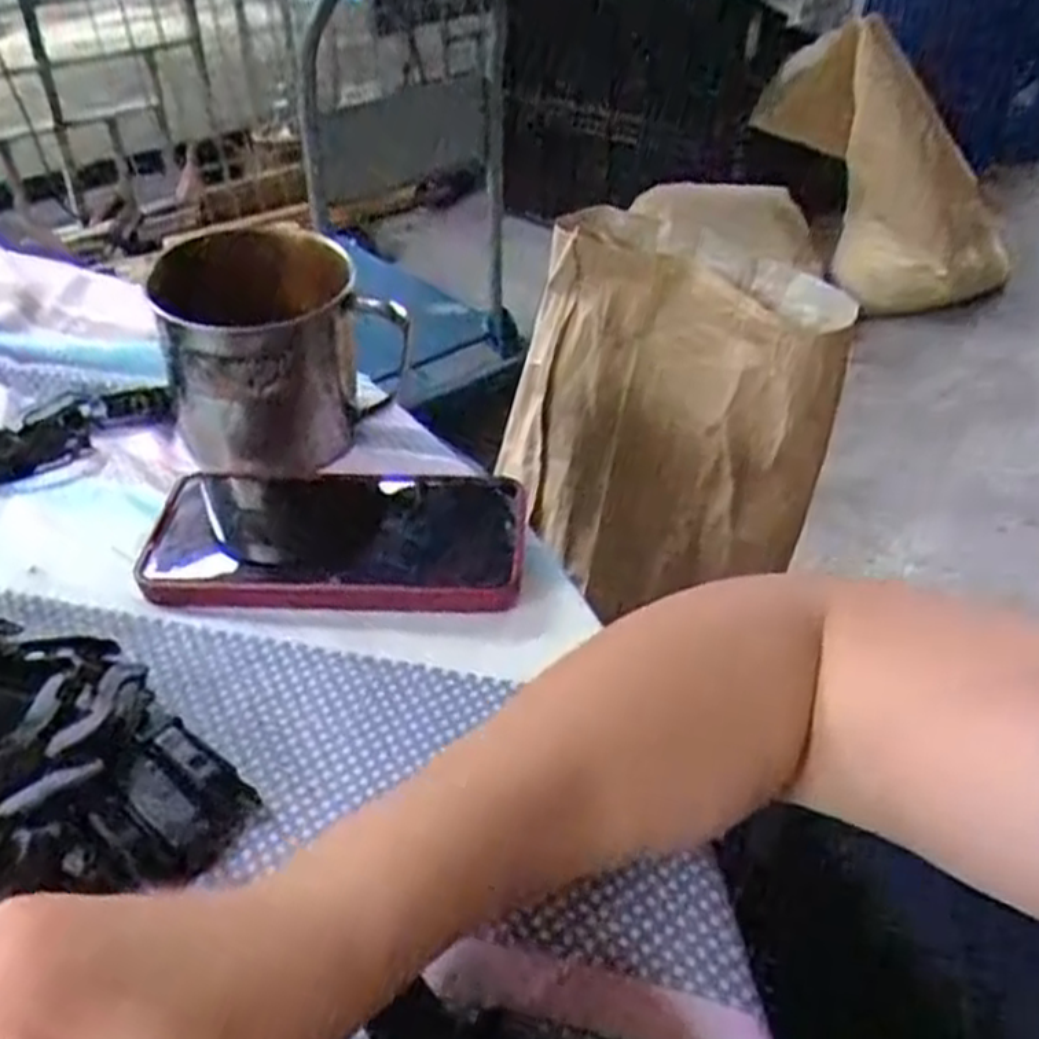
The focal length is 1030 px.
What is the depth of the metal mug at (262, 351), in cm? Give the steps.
Edge pixels: (157, 326), (411, 326)
Real size ≈ 11.9 cm
Size in pixels = 411 - 157 = 254 px
Distance from the camera = focal length · real size / size in pixels = 1030 · 11.9 / 254 = 48.3 cm
